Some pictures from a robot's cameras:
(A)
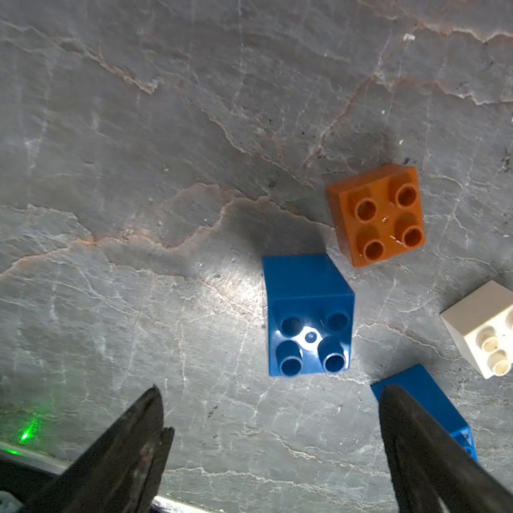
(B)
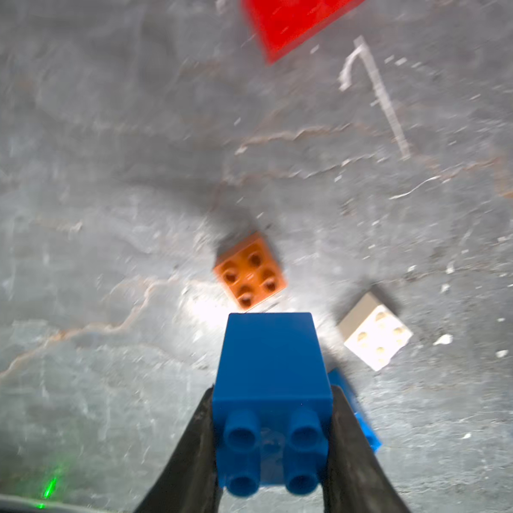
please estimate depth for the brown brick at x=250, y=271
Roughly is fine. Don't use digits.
Six inches.
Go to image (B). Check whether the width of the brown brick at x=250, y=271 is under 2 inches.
Yes.
